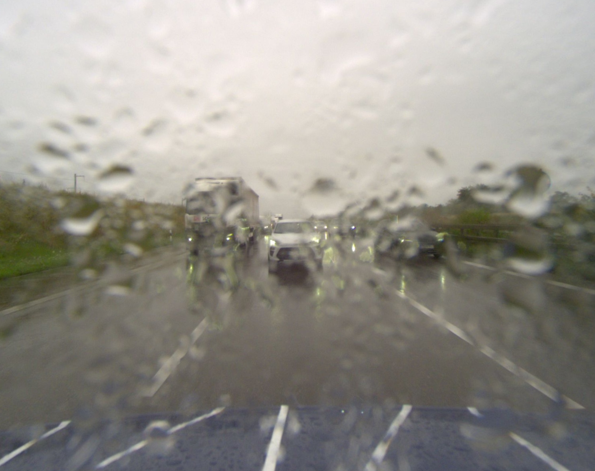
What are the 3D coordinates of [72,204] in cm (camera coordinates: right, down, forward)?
(-1682, -234, 2640)

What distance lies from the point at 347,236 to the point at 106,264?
18183mm

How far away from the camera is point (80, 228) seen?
75.3ft

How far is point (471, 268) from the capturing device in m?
11.7

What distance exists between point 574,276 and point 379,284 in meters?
4.44

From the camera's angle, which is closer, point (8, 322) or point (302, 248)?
point (8, 322)

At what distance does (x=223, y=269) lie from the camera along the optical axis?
17.4m

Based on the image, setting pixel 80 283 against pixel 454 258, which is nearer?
pixel 80 283

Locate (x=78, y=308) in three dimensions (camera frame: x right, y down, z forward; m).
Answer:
(-4.54, 1.48, 7.37)

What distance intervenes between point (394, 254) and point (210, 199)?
33.4 feet

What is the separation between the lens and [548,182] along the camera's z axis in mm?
12278

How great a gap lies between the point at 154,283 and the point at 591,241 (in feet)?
36.3

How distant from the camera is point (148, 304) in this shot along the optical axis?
24.6 feet

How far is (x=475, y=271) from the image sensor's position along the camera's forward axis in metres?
11.1

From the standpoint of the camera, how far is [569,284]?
29.2 ft

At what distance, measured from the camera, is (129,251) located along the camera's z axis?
20504mm

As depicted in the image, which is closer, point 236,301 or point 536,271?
point 236,301

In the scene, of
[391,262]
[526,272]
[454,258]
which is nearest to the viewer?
[526,272]

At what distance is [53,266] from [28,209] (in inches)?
377

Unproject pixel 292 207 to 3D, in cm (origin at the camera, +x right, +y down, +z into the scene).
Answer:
(-20, -96, 1232)

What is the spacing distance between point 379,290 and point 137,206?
115ft

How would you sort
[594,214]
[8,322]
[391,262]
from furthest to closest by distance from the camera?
[391,262]
[594,214]
[8,322]

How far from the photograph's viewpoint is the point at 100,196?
3292 cm
